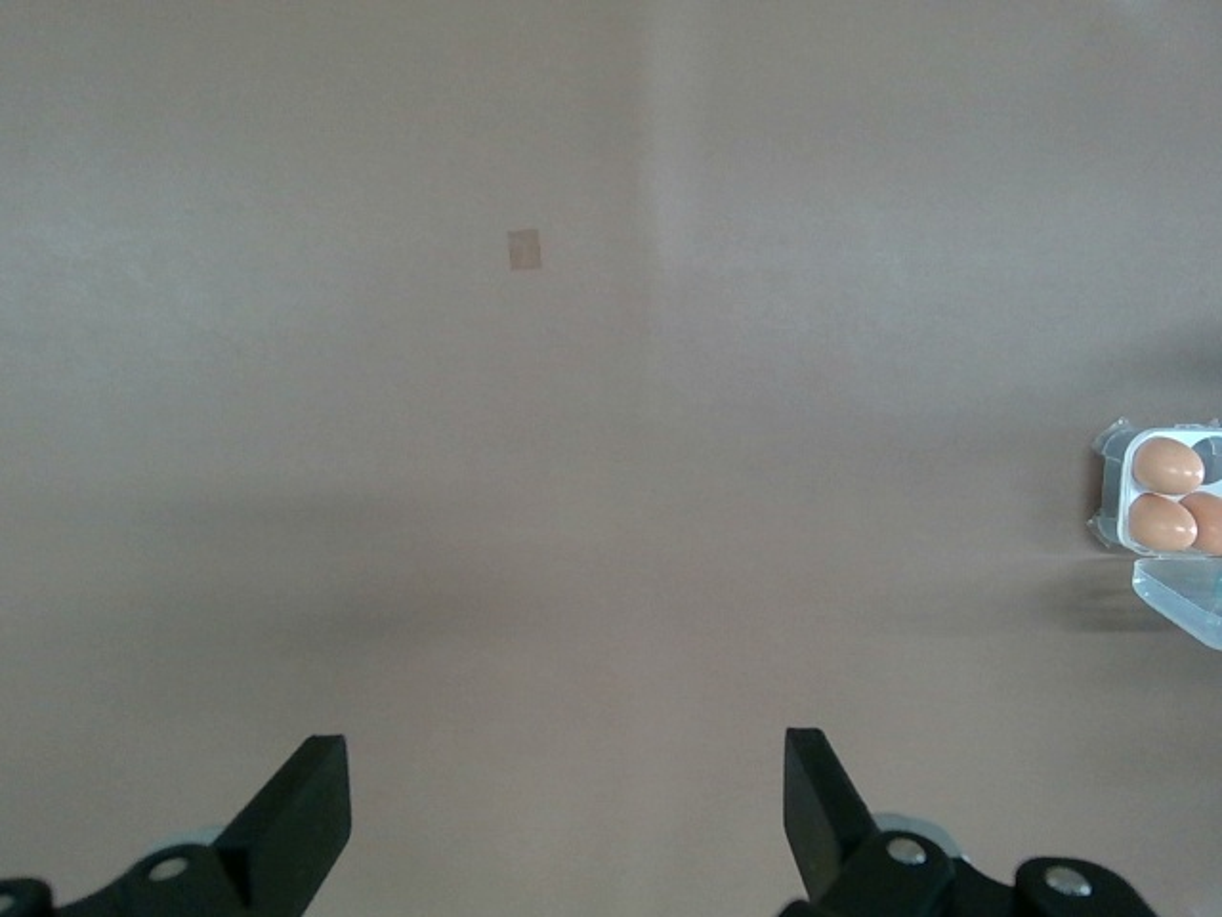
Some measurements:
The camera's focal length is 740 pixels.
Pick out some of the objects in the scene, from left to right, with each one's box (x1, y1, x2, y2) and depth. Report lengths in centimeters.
1. clear plastic egg carton: [1088, 418, 1222, 650], 57.2 cm
2. brown egg: [1128, 493, 1197, 552], 57.1 cm
3. brown egg: [1132, 437, 1205, 495], 56.4 cm

